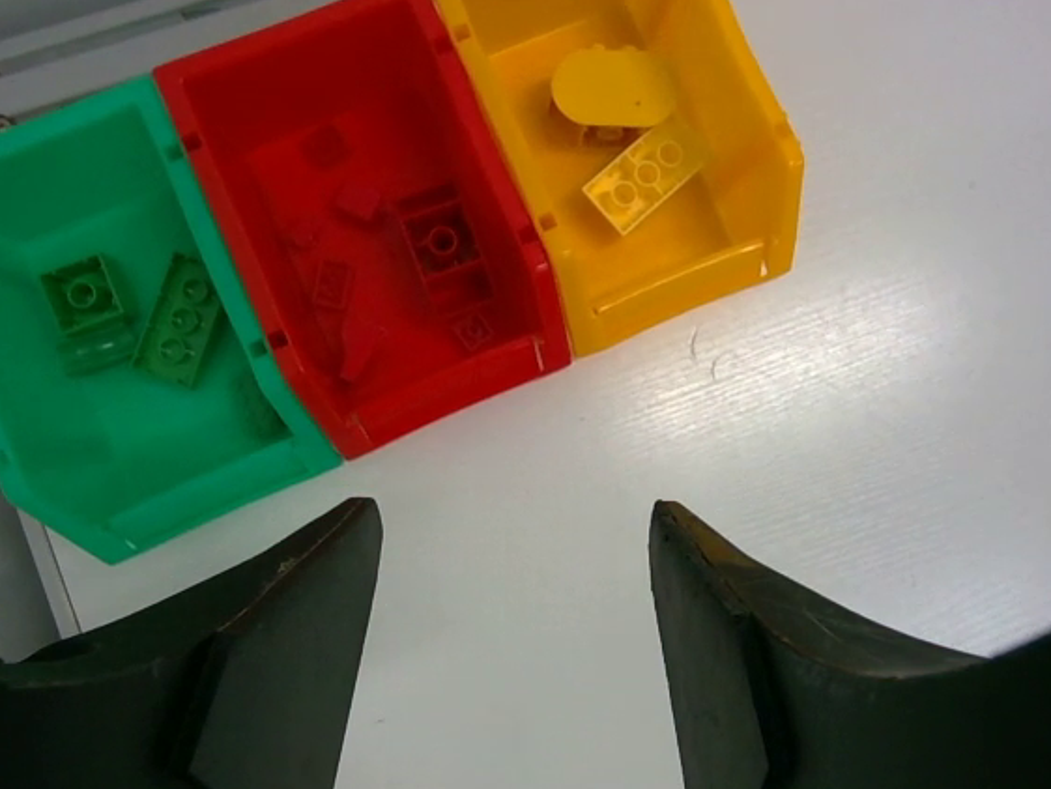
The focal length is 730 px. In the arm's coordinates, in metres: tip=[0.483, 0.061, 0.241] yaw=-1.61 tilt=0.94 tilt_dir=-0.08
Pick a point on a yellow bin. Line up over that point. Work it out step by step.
Yellow bin: at (520, 32)
Spot straight below the gripper: (505, 490)
Gap right in the picture ≈ 0.009 m
Gap up in the picture ≈ 0.234 m
Picture right, in the arm's axes = (cos(yaw), sin(yaw)) = (cos(-1.61), sin(-1.61)) = (-0.039, -0.999)
Picture up, in the arm's axes = (-sin(yaw), cos(yaw)) = (0.999, -0.039)
Move = gap right · picture right + gap up · picture up = 0.009 · (-0.039, -0.999) + 0.234 · (0.999, -0.039) = (0.233, -0.018) m
Goal = tip + move = (0.483, 0.061) + (0.233, -0.018) = (0.716, 0.043) m
Length of the move = √(0.233² + (-0.018)²) = 0.234 m
Lined up to begin with (within 0.02 m)? 0.234 ≥ 0.02, so no
